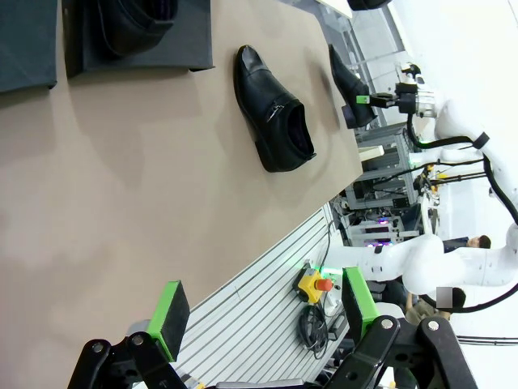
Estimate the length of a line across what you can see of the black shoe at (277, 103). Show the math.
Real span ≈ 10.2 cm
Endpoints: (246, 116), (295, 97)
Span in pixels = √((295 - 246)² + (116 - 97)²) = 53 px
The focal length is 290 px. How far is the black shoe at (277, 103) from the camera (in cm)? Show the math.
Depth = focal length × real span / span in pixels = 290 × 10.2 / 53 = 55.8 cm
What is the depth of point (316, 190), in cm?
74.5
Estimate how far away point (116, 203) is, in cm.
35.7
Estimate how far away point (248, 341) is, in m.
0.70
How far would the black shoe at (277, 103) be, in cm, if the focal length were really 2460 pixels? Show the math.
Depth = focal length × real span / span in pixels = 2460 × 10.2 / 53 = 473.4 cm
